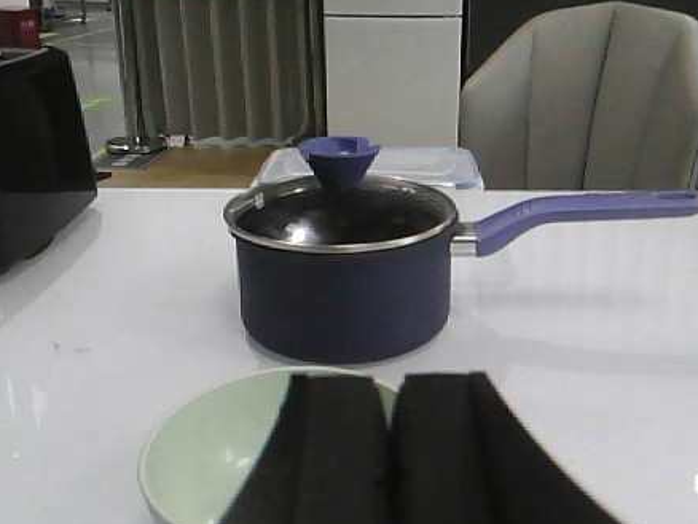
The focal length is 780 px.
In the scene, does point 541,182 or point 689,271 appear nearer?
point 689,271

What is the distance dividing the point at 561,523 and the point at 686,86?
1479 mm

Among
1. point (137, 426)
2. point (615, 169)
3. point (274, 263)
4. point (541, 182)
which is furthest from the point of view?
point (541, 182)

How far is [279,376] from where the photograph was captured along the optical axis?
43.9 centimetres

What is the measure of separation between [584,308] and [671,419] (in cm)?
15.6

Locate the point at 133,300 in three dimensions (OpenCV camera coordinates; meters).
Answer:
(-0.178, 0.031, 0.659)

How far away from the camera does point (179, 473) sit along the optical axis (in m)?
0.411

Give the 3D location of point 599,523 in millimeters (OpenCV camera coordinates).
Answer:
(26, 27, 81)

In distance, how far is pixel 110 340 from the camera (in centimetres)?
59.4

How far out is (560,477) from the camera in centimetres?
8.9

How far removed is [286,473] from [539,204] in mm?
505

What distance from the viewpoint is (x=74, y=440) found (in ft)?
1.568

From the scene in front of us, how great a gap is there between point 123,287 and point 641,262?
0.463 meters

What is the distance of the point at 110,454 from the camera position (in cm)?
46.6

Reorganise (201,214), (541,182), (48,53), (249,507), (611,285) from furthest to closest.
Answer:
1. (541,182)
2. (201,214)
3. (48,53)
4. (611,285)
5. (249,507)

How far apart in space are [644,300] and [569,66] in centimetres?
104.0

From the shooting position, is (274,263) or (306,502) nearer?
(306,502)

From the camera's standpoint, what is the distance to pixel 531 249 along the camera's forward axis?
0.751 metres

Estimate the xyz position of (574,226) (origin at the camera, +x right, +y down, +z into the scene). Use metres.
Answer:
(0.233, -0.036, 0.804)

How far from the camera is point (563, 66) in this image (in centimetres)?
156.9

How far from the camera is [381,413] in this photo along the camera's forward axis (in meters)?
0.105

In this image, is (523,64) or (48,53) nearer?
(48,53)

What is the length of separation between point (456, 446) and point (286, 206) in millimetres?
503
